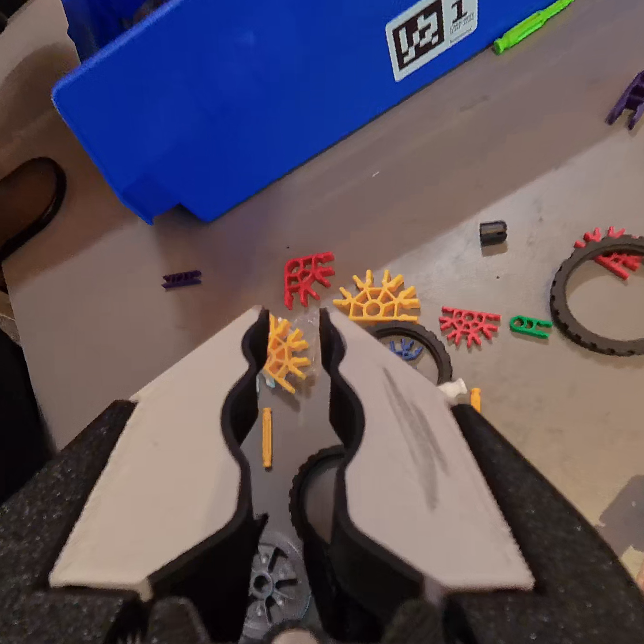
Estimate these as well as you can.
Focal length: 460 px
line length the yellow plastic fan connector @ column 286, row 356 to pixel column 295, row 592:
9.5 cm
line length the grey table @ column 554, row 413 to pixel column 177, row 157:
18.4 cm
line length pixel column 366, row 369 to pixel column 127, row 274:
20.2 cm
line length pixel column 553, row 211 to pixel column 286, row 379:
13.1 cm
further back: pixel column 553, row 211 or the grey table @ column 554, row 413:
pixel column 553, row 211
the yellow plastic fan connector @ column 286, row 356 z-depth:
20.1 cm
